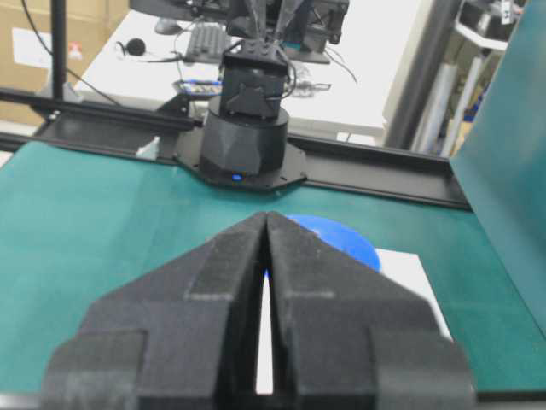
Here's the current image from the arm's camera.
Input: Give me the range from the camera to the spot at x=221, y=200. Use cm. Round it.
Output: 69 cm
Input: What's the distance from my viewpoint to the spot at x=194, y=61? Use cm. Round it.
Output: 117 cm
Input: Tell me which of the spot at x=285, y=172 and the spot at x=129, y=43 is more distant from the lens.
Output: the spot at x=129, y=43
Input: The spot at x=287, y=175 is how far from the camera? Use cm. Round it.
Output: 75 cm
Input: Could you estimate how far the spot at x=111, y=184 is from the camera? Use cm. Round it.
Output: 69 cm
Input: For this image, determine the depth of the spot at x=423, y=238. Use cm. Round it.
Output: 70 cm
